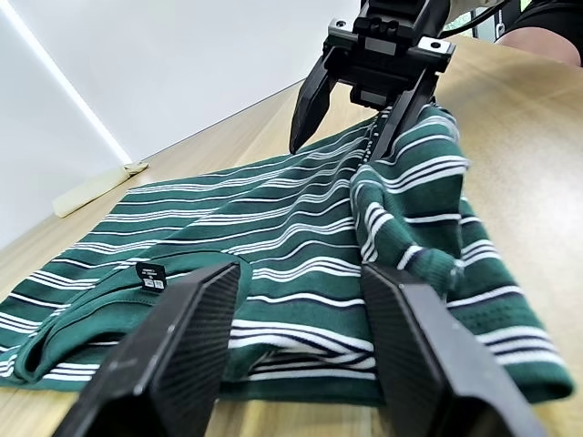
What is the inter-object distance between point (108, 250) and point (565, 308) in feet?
1.05

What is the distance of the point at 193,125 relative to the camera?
761mm

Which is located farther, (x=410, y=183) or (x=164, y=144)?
(x=164, y=144)

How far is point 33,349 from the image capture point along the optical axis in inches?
6.50

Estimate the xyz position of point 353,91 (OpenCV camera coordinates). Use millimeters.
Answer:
(46, -112, 217)

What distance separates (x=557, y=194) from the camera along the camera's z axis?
13.3 centimetres

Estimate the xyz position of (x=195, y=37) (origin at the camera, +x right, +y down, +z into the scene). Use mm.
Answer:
(-234, -461, 648)

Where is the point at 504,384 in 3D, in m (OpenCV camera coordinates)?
(0.038, 0.027, 0.049)

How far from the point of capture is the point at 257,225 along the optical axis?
8.05 inches

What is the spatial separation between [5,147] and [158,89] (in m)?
0.35

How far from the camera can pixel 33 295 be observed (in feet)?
0.73

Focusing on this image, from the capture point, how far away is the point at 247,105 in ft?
2.40

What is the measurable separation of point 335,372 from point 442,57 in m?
0.19

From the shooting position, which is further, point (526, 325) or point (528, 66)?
point (528, 66)

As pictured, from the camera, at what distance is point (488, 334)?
0.09 m

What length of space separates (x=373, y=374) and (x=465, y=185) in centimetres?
12.8

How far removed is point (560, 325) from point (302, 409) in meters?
0.09

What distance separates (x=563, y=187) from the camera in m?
0.14

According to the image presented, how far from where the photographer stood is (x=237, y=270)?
0.313ft

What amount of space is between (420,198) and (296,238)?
7.2cm

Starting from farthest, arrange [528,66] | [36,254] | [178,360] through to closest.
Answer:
[36,254] → [528,66] → [178,360]

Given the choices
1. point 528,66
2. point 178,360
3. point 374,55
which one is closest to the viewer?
point 178,360
